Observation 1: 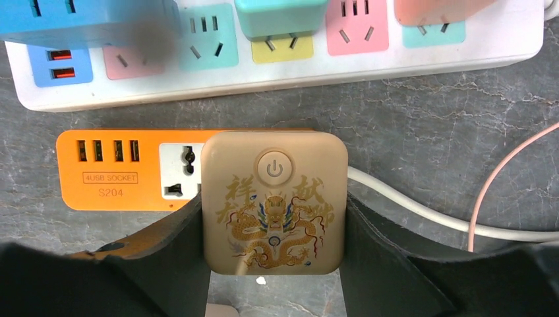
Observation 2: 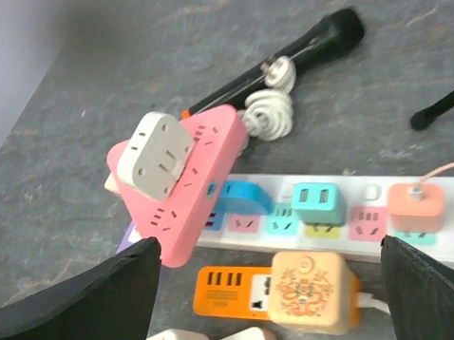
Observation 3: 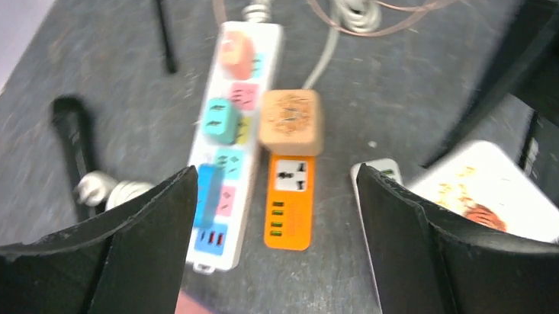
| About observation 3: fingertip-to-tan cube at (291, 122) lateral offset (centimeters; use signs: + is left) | -1 |
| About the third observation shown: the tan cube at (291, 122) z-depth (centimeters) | 32 |
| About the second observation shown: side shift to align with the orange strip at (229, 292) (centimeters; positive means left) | 4 |
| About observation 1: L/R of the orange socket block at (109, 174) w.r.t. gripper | left |
